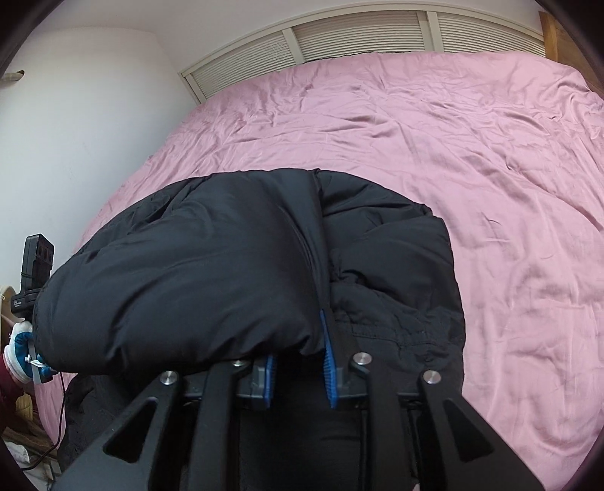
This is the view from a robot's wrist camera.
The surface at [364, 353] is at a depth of 77 millimeters.
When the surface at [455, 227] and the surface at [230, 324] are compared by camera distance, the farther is the surface at [455, 227].
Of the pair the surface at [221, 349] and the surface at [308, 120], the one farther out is the surface at [308, 120].
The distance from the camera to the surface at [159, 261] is 93 millimeters.
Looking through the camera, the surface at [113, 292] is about 75 millimeters away.
